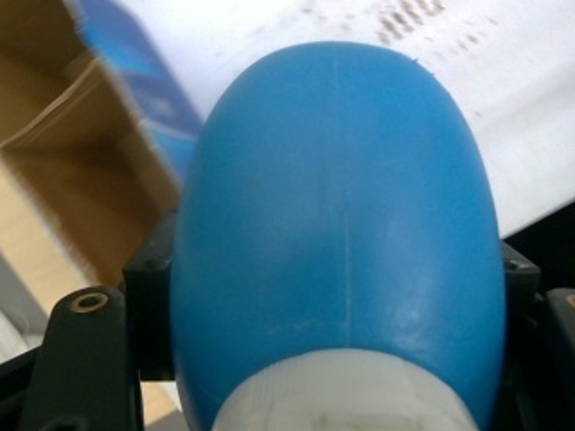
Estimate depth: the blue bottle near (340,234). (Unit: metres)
About 0.064 m.
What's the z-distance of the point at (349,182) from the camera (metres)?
Roughly 0.067 m.
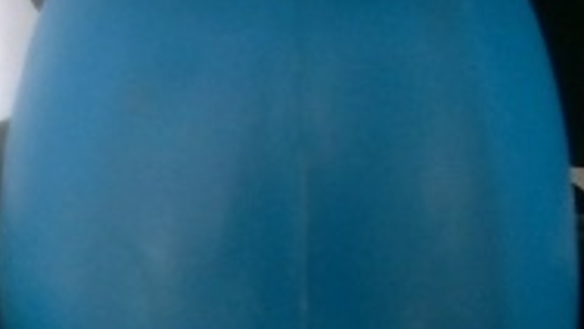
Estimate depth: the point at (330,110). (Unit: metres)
About 0.065 m.
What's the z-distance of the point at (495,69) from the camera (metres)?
Roughly 0.071 m.
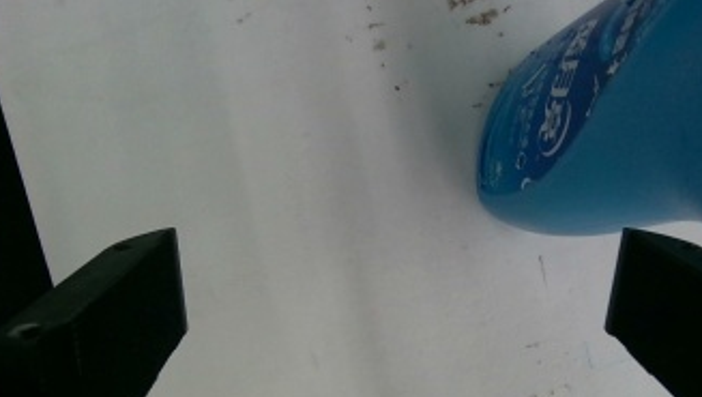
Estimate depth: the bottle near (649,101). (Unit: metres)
About 0.115 m.
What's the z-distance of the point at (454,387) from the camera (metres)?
Roughly 0.234 m.
